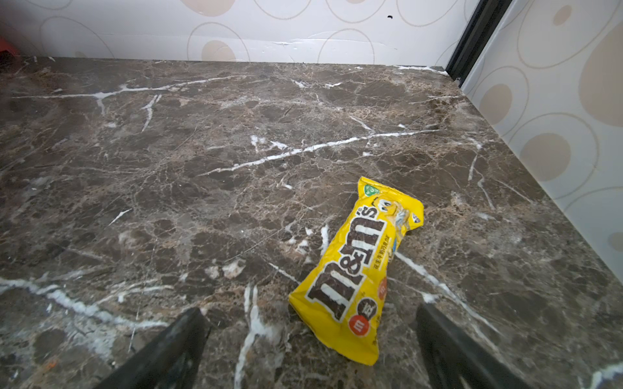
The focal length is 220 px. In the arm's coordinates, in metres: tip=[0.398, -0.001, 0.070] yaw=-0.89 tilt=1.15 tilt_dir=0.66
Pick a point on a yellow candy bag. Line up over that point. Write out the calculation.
Yellow candy bag: at (357, 269)
Spot straight below the gripper: (307, 338)
Error right in the picture ~ 0.031 m
Error up in the picture ~ 0.034 m
Picture right, in the arm's axes = (cos(yaw), sin(yaw)) = (cos(-0.89), sin(-0.89)) = (0.629, -0.777)
Picture up, in the arm's axes = (-sin(yaw), cos(yaw)) = (0.777, 0.629)
Move = error right * picture right + error up * picture up = 0.031 * (0.629, -0.777) + 0.034 * (0.777, 0.629) = (0.046, -0.003) m
New position = tip + move = (0.398, -0.001) + (0.046, -0.003) = (0.444, -0.004) m
Distance to move = sqrt(0.046**2 + (-0.003)**2) = 0.046 m
Lined up before the move (within 0.02 m)? 0.046 >= 0.02, so no
